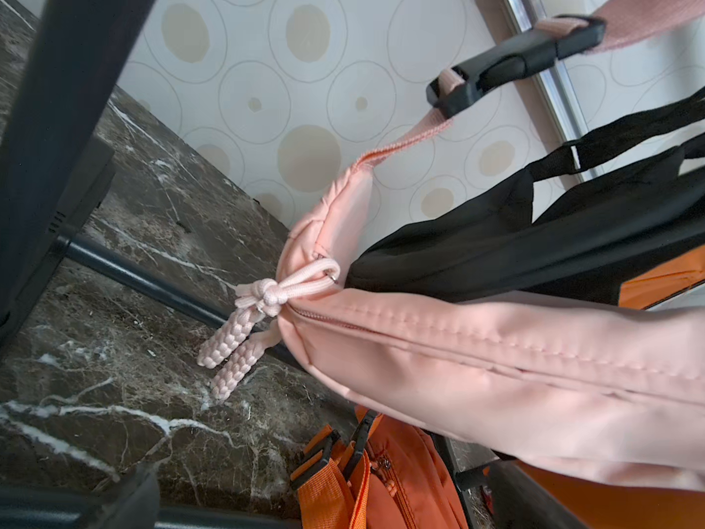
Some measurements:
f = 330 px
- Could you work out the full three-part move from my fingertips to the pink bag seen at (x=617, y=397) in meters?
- 0.109 m to the right, 0.002 m up, 0.030 m forward
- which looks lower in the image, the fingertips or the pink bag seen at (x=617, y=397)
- the fingertips
